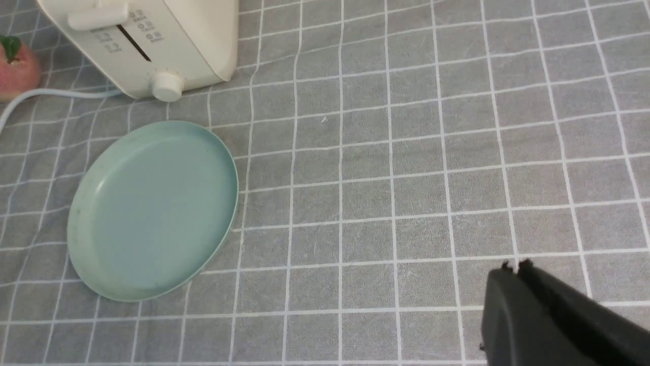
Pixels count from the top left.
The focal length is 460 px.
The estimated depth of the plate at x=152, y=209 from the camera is 48.0 centimeters.
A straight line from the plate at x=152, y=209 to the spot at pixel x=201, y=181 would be 5.9 centimeters long.
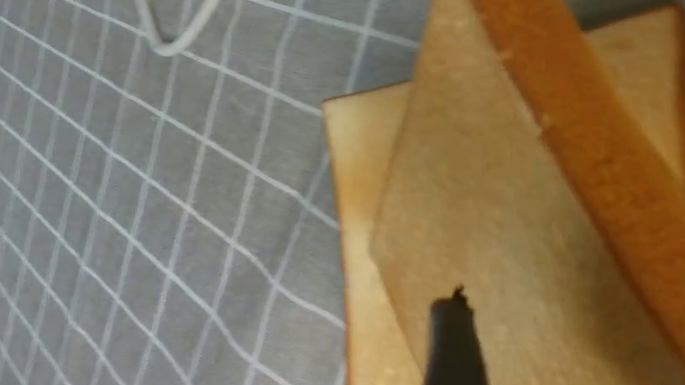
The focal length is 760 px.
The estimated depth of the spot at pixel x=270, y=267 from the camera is 36.4 centimeters.
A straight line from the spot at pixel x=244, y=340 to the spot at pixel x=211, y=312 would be 3.2 centimeters long.
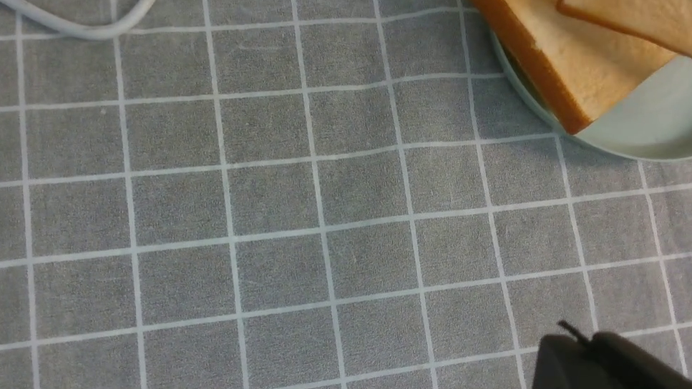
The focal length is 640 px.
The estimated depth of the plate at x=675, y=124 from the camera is 40.5 centimeters.
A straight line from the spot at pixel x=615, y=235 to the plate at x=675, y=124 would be 8.3 centimeters long.
